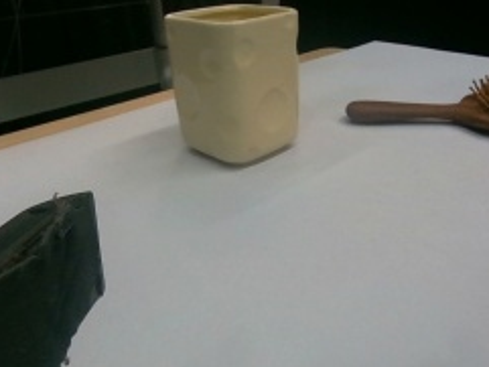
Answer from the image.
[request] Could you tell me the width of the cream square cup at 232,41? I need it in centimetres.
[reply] ~9.8 centimetres
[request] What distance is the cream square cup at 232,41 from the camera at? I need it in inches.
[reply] ~11.7 inches
